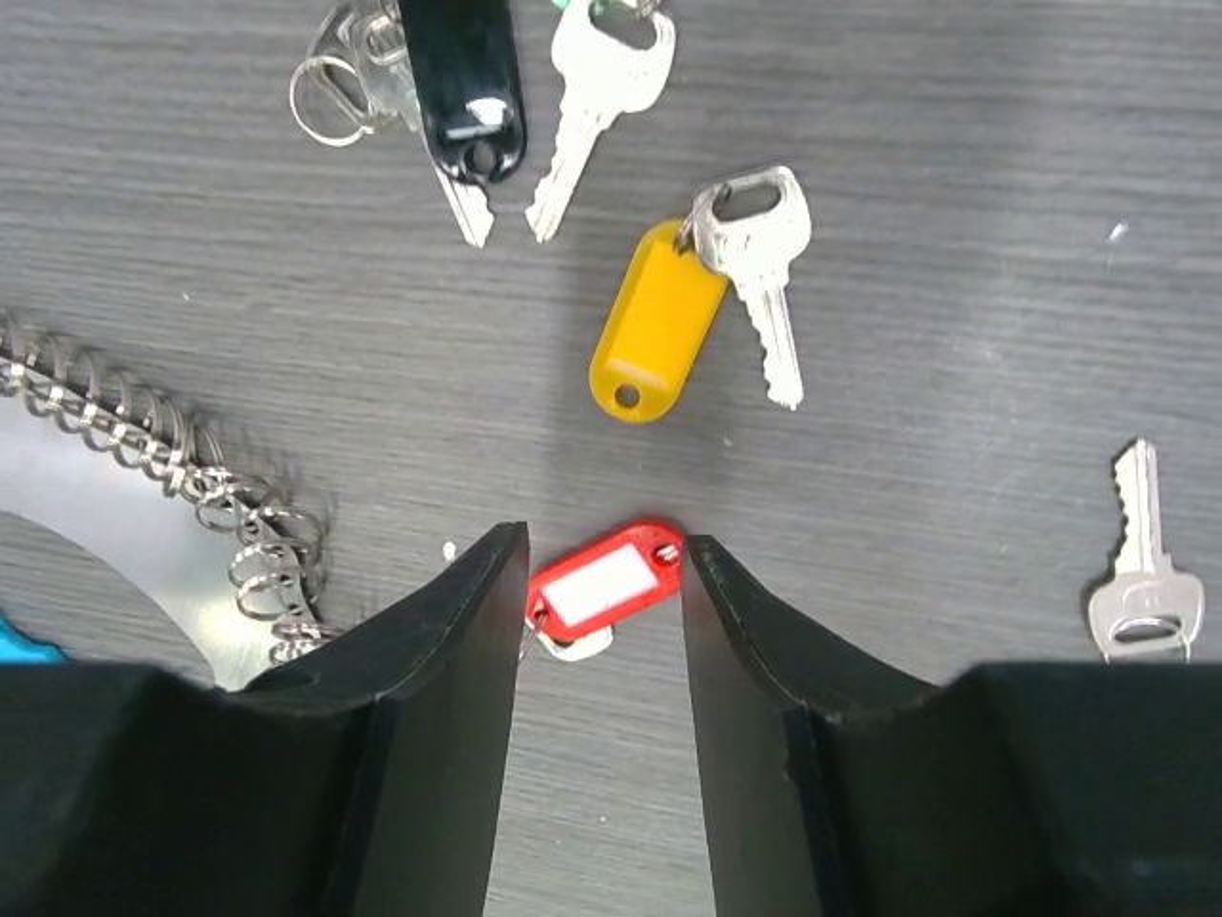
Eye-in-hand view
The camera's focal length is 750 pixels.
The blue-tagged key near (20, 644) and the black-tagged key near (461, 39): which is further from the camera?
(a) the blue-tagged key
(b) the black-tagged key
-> (a) the blue-tagged key
